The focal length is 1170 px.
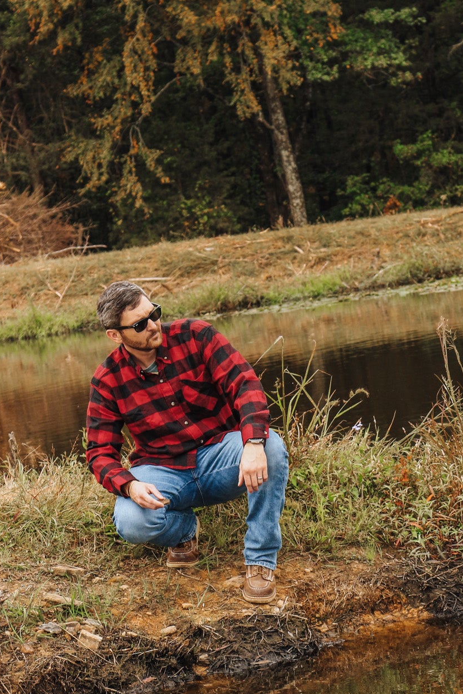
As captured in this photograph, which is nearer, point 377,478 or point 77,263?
point 377,478

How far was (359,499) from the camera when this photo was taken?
566 centimetres

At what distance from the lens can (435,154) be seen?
2872 centimetres

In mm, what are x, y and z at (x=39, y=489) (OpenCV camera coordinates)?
(-1005, 746, 6078)

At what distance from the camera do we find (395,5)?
2953cm

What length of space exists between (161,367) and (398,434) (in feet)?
11.3

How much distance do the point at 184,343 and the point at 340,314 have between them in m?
11.7

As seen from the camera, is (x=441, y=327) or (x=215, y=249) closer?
(x=441, y=327)

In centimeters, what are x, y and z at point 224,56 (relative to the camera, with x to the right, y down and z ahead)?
(-14, -619, 2514)

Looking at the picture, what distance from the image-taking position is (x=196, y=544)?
18.0 ft

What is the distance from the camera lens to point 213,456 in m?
5.15

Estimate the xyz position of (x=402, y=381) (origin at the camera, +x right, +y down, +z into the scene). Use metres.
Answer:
(1.52, 0.31, 10.41)

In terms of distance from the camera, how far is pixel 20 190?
30198 millimetres

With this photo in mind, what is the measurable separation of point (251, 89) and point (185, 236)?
12.2 ft

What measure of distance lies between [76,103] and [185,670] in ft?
87.9

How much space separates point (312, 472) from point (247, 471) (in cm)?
113

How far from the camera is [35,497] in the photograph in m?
5.94

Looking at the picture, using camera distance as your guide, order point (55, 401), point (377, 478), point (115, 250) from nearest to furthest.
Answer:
point (377, 478) < point (55, 401) < point (115, 250)

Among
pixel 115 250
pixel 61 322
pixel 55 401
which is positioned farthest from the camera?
pixel 115 250

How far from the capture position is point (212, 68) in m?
28.5

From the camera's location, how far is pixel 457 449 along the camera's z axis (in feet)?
18.9

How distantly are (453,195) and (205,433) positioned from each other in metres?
24.1

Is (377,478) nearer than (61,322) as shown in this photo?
Yes
